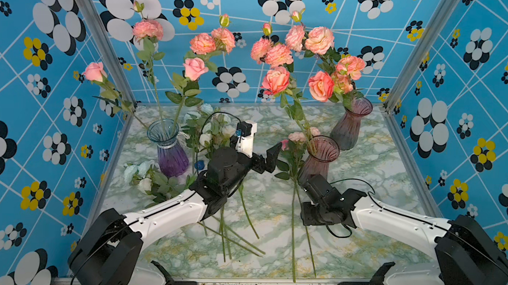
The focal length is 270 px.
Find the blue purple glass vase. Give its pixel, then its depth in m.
(164, 132), 0.906 m
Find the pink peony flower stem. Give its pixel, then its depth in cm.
(320, 39), 73.9 cm
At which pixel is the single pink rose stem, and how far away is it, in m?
(321, 84), 0.686 m
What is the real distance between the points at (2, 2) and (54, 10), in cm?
17.2
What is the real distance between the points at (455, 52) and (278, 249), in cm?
85.9
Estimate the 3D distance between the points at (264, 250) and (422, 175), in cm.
69.3
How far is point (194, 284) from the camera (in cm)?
76.8
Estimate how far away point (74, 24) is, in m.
0.871
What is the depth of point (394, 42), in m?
1.023
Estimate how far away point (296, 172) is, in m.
0.980
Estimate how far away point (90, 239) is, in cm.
45.0
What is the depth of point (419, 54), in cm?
102.1
